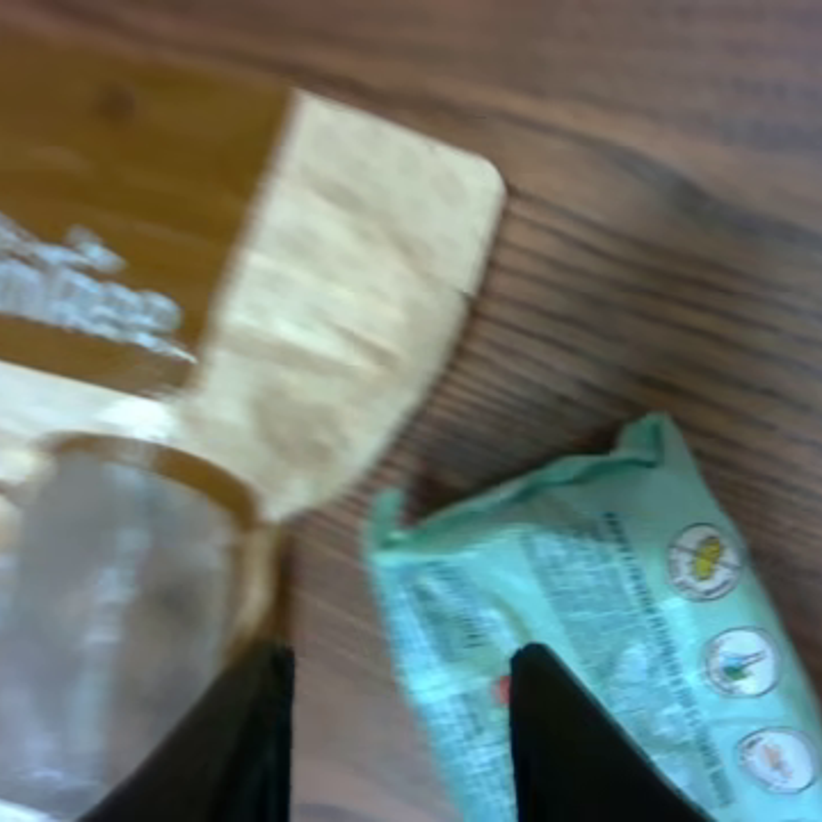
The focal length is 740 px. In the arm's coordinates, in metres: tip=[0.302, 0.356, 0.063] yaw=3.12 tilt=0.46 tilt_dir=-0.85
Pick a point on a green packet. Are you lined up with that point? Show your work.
Green packet: at (610, 617)
Going straight down, the gripper lands at: (494, 579)
Gap right in the picture ≈ 0.020 m
Gap up in the picture ≈ -0.006 m
Picture right, in the arm's axes = (cos(yaw), sin(yaw)) = (cos(3.12), sin(3.12)) = (-1.000, 0.022)
Picture up, in the arm's axes = (-sin(yaw), cos(yaw)) = (-0.022, -1.000)
Move = gap right × picture right + gap up × picture up = 0.020 × (-1.000, 0.022) + (-0.006) × (-0.022, -1.000) = (-0.020, 0.006) m
New position = tip + move = (0.302, 0.356) + (-0.020, 0.006) = (0.282, 0.362) m
Length of the move = √((-0.020)² + 0.006²) = 0.021 m
Lined up (within 0.02 m)? 0.021 ≥ 0.02, so no
